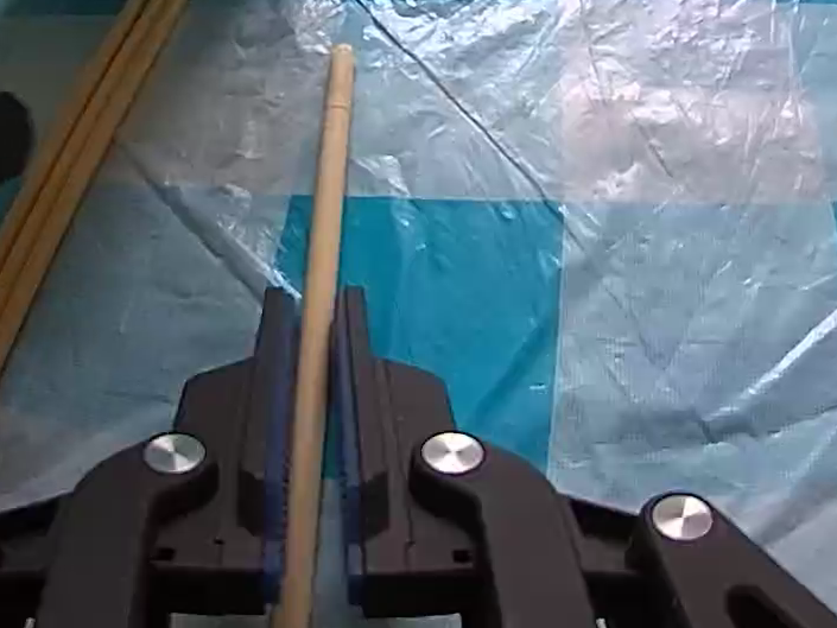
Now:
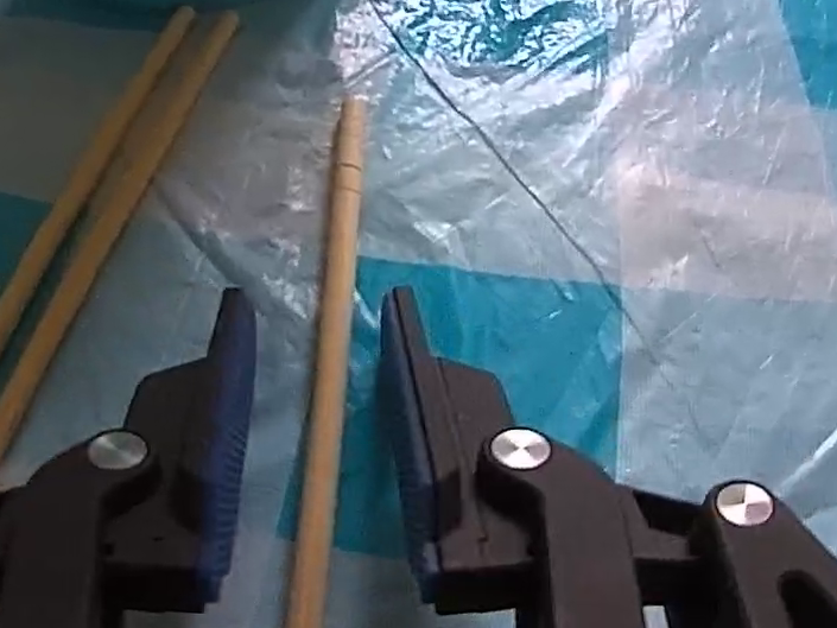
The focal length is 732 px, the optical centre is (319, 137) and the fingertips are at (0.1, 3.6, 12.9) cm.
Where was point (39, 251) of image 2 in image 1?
[16, 218]
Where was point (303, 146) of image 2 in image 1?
[256, 99]
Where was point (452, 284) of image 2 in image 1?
[392, 214]
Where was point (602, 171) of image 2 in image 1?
[546, 90]
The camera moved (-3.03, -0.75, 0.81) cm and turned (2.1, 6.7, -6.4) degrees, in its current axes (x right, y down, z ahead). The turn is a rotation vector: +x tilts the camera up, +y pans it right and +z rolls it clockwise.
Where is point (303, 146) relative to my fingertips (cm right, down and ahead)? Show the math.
In image 1: (256, 99)
Lens distortion: small
With the camera's turn undone = (256, 99) rotated by (-2.1, -6.7, 6.4) degrees = (172, 114)
Disparity in x = 172 - 303 = -131 px
Pixels from centre = 172 - 319 = -147 px
Depth = (focal length · move right - pixels from centre · move ahead) / disparity = (732 · (-3.03) - (-147) · 0.81) / (-131) = (-2217.96 - (-119.07)) / (-131) = -2098.89 / (-131) = 16.0 cm
Right of the camera = (x - centre x) · depth / focal length = (303 - 319) · 16.0 / 732 = -0.3 cm
Down from the camera = (y - centre y) · depth / focal length = (146 - 137) · 16.0 / 732 = 0.2 cm
Offset = (right, down, depth) - fingertips = (-0.3, 0.2, 16.0) - (0.1, 3.6, 12.9) = (-0.4, -3.4, 3.1) cm
Would the fingertips close on that exact spot? no
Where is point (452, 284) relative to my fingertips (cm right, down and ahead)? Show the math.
In image 1: (392, 214)
Lens distortion: small
With the camera's turn undone = (392, 214) rotated by (-2.1, -6.7, 6.4) degrees = (296, 244)
Disparity in x = 296 - 452 = -156 px
Pixels from centre = 296 - 319 = -23 px
Depth = (focal length · move right - pixels from centre · move ahead) / disparity = (732 · (-3.03) - (-23) · 0.81) / (-156) = (-2217.96 - (-18.63)) / (-156) = -2199.33 / (-156) = 14.1 cm
Right of the camera = (x - centre x) · depth / focal length = (452 - 319) · 14.1 / 732 = 2.6 cm
Down from the camera = (y - centre y) · depth / focal length = (284 - 137) · 14.1 / 732 = 2.8 cm
Offset = (right, down, depth) - fingertips = (2.6, 2.8, 14.1) - (0.1, 3.6, 12.9) = (2.5, -0.8, 1.2) cm
Would the fingertips close on that exact spot? maybe
